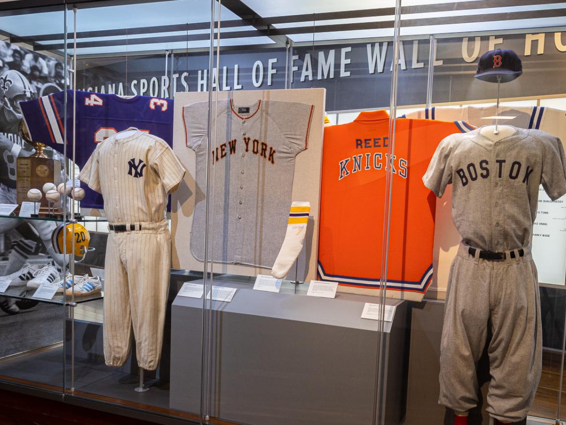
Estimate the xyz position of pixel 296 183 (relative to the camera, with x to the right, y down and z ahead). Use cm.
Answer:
(7, -14, 244)

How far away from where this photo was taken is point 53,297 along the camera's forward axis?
9.17 feet

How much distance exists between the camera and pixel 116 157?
2.56 m

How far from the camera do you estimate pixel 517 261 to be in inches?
71.4

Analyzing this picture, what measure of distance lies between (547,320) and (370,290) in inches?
29.9

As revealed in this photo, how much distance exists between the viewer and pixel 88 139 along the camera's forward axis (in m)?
2.72

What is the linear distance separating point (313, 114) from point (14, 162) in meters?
1.75

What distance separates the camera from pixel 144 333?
8.46 feet

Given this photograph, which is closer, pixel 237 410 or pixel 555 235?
pixel 555 235

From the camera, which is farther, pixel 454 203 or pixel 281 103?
pixel 281 103

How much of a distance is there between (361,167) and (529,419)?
4.26 ft

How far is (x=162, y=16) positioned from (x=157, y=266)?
1257 millimetres

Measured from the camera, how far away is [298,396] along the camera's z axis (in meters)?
2.25

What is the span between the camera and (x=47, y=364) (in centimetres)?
296

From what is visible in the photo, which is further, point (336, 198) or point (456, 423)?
point (336, 198)

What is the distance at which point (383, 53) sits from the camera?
2.24 m

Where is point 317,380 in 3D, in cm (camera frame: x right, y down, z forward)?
(15, 74, 220)

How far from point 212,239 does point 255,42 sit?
980 mm

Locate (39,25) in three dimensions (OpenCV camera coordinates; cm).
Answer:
(-131, -101, 284)

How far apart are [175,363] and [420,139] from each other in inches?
63.0

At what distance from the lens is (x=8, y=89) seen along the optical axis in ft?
9.70
